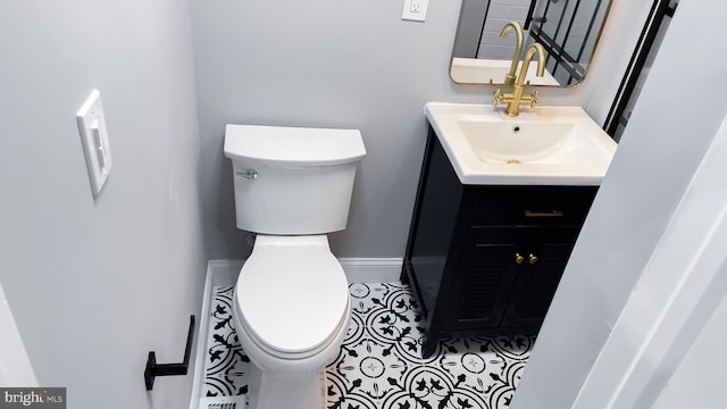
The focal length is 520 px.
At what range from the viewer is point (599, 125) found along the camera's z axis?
76.9 inches

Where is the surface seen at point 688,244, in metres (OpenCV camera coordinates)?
(0.29, 0.04, 0.46)

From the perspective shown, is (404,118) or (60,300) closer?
(60,300)

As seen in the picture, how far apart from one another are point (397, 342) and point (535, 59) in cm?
118

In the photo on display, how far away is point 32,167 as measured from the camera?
536mm

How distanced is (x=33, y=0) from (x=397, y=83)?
1372mm

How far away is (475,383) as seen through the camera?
195 cm

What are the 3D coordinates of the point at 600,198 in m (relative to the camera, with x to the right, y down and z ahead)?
(0.27, -0.01, 0.60)

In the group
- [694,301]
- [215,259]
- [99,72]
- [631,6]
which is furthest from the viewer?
[215,259]

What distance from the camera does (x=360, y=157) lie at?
69.1 inches

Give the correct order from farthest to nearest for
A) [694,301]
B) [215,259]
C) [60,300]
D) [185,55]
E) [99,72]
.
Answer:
1. [215,259]
2. [185,55]
3. [99,72]
4. [60,300]
5. [694,301]

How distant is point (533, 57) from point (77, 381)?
5.55ft

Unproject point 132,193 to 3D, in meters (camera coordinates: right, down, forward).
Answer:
(-0.41, -0.02, 0.94)

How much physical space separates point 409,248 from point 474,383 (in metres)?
0.59

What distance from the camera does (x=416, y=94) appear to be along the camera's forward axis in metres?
1.85

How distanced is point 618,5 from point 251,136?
52.7 inches

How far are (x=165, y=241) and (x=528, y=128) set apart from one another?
1.29 m

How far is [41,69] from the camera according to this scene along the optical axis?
1.86 ft

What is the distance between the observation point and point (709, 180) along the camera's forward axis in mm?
447

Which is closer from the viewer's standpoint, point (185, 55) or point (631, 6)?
point (185, 55)

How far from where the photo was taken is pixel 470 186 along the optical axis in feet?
5.12

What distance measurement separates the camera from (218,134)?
1833 millimetres
